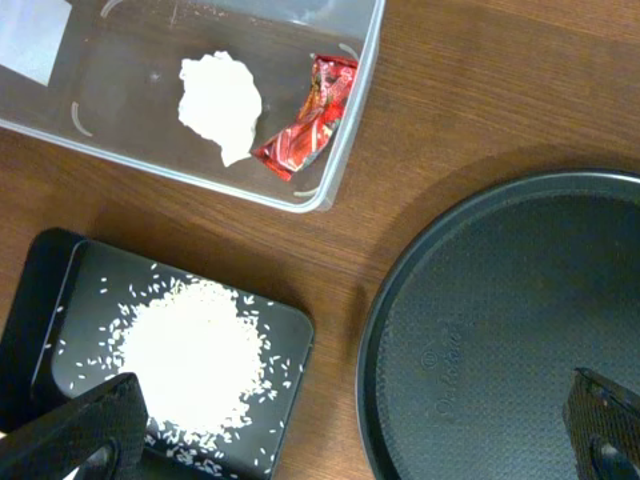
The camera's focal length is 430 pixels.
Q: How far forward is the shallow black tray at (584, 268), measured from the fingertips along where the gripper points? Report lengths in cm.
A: It's 24.9 centimeters.
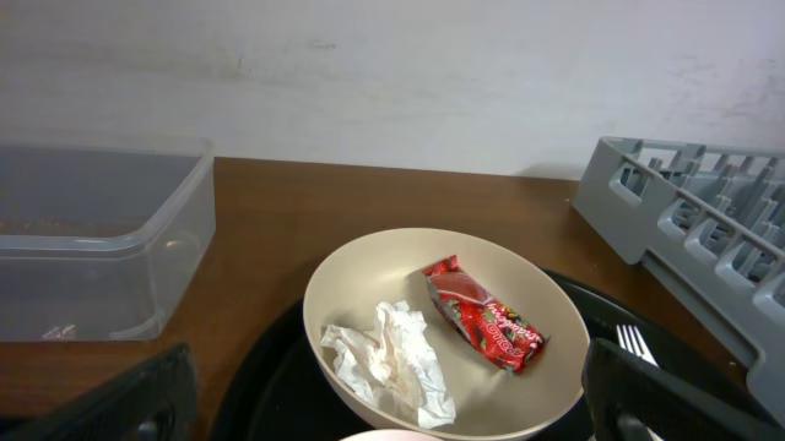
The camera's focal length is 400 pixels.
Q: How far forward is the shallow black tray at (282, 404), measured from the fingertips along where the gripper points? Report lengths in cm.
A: It's 10.8 centimeters.
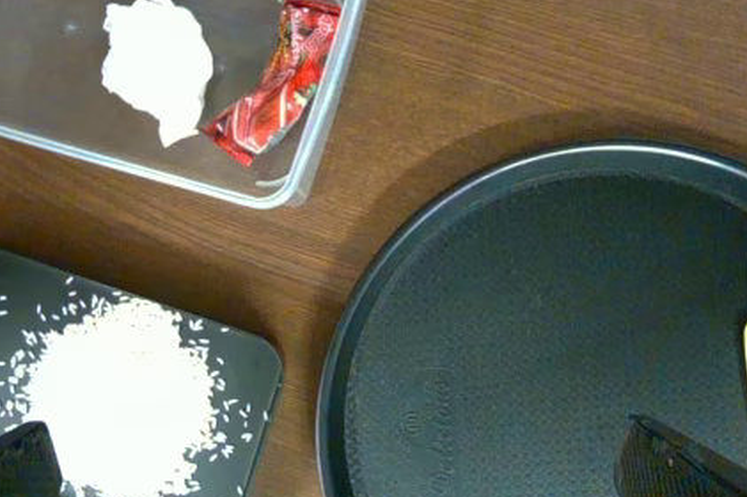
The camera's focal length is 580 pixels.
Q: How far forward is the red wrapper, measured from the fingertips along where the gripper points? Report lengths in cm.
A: It's 30.1 centimeters.
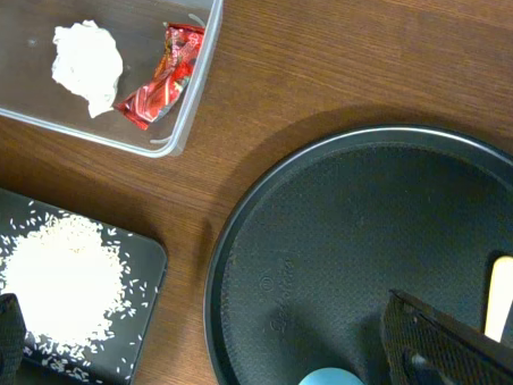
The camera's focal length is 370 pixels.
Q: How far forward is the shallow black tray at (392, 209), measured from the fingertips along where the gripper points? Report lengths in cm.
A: It's 24.8 centimeters.
